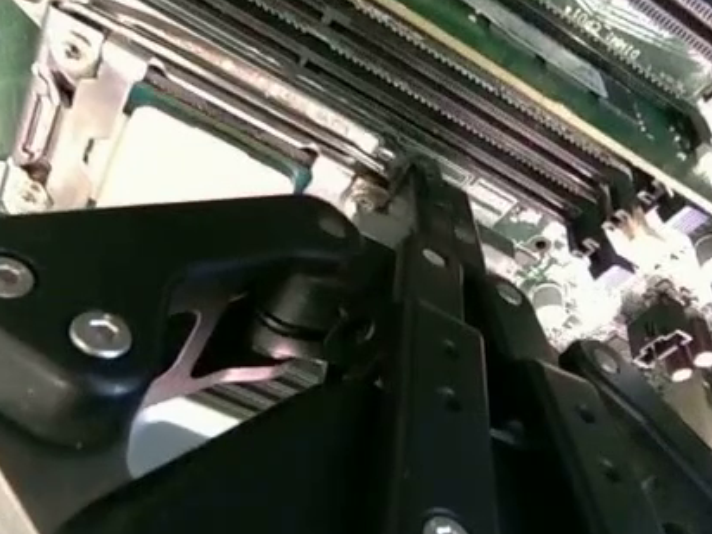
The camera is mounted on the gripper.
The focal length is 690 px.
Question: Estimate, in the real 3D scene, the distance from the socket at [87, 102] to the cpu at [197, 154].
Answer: 1.0 inches

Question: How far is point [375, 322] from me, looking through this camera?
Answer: 4.2 inches

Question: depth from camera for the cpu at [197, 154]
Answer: 6.0 inches

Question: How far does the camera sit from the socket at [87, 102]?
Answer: 5.8 inches

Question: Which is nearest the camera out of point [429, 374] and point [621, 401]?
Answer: point [429, 374]

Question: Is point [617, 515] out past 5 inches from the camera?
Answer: no

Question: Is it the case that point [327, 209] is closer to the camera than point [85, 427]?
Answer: no

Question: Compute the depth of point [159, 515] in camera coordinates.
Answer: 2.5 inches

